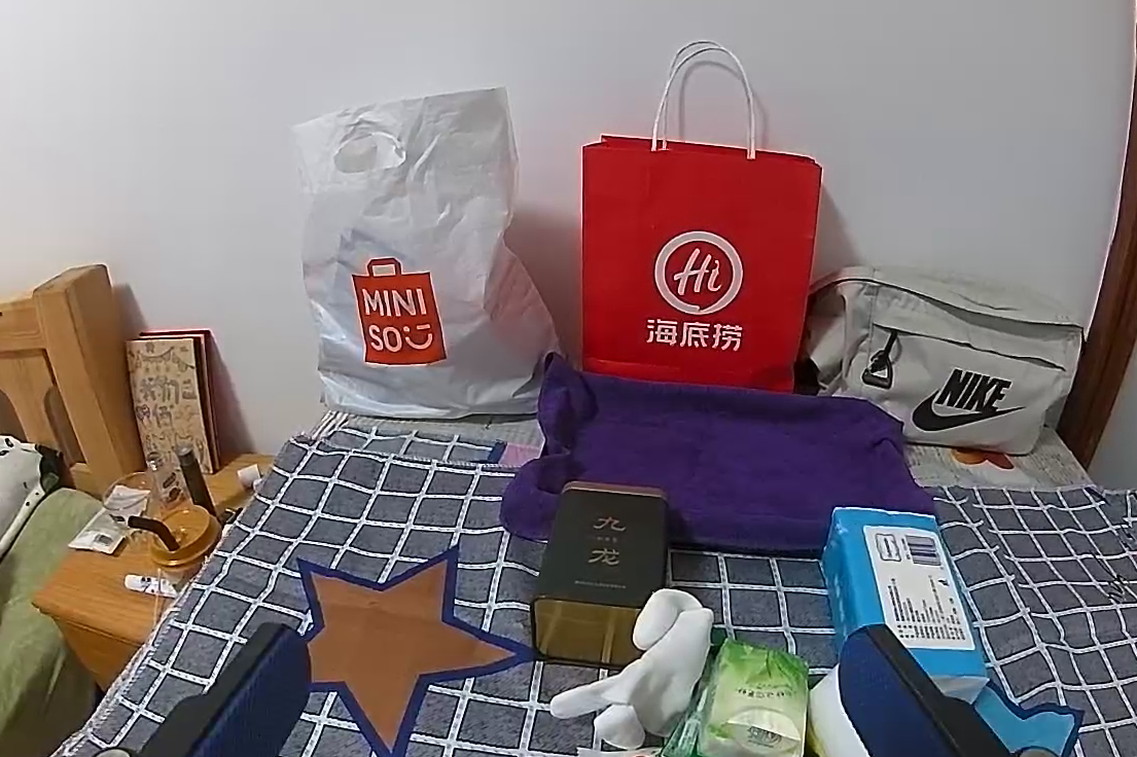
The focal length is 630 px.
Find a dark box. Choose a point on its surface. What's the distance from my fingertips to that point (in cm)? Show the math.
Where the fingertips would meet: at (575, 614), depth ≈ 13.1 cm
Dark box: at (606, 553), depth ≈ 39.6 cm
Forward = object depth − fingertip depth = 39.6 − 13.1 = 26.5 cm
Right of the fingertips ≈ 1.9 cm
Down from the fingertips ≈ 3.1 cm
Total distance = √(forward² + right² + down²) = √(26.5² + 1.9² + 3.1²) = 26.7 cm
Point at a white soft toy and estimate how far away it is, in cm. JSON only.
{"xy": [646, 697], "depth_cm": 32.0}
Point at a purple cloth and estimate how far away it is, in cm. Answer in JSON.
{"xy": [754, 470], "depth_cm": 57.4}
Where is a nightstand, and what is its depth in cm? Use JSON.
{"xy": [103, 618], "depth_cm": 59.2}
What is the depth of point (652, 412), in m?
0.65
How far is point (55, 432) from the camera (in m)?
0.83
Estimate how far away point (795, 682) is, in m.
0.32
